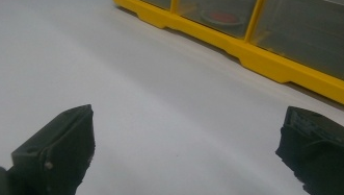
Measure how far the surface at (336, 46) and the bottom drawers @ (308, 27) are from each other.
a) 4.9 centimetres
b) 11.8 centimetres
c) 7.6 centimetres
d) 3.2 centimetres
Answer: d) 3.2 centimetres
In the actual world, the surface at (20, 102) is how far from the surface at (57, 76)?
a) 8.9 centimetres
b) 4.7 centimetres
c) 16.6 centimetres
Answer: b) 4.7 centimetres
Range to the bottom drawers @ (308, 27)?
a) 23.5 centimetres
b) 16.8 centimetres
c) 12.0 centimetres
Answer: a) 23.5 centimetres
